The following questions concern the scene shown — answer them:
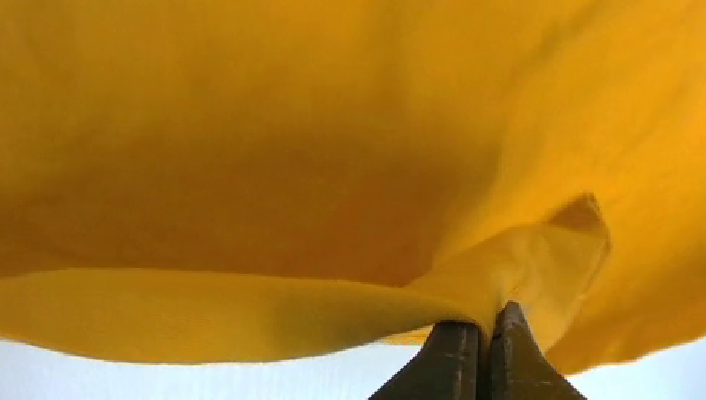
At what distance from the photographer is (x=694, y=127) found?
29.7 cm

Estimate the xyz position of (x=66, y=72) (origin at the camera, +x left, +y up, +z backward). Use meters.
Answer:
(0.078, 0.035, -0.205)

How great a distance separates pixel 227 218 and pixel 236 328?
0.07 meters

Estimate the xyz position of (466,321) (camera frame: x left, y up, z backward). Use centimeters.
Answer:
(-2.2, -2.3, -12.5)

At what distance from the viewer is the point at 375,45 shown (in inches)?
9.23

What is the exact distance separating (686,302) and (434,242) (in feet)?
0.52

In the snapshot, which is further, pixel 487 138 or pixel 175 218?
pixel 487 138

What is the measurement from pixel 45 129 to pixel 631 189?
0.23 metres

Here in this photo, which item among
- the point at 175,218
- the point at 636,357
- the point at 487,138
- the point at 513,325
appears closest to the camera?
the point at 513,325

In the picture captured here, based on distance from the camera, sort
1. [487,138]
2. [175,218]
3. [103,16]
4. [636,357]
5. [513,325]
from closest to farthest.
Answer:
[513,325] < [103,16] < [175,218] < [487,138] < [636,357]

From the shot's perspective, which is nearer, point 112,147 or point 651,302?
point 112,147

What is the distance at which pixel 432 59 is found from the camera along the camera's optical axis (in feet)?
0.80

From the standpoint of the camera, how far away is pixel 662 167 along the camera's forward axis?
29.8 centimetres

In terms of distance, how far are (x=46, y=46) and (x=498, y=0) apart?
14.5 cm

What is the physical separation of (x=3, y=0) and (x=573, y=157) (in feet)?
0.67

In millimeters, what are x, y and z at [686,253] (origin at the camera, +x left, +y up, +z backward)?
(-175, -28, -322)

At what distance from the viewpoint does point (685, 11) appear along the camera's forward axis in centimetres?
27.2

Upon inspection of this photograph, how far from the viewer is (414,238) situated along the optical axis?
10.33 inches

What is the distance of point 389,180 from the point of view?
0.25m

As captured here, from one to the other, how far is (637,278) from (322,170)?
17.7cm

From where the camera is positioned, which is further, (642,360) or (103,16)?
(642,360)

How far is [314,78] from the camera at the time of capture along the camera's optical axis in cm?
23.1

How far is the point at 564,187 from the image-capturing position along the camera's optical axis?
282 mm
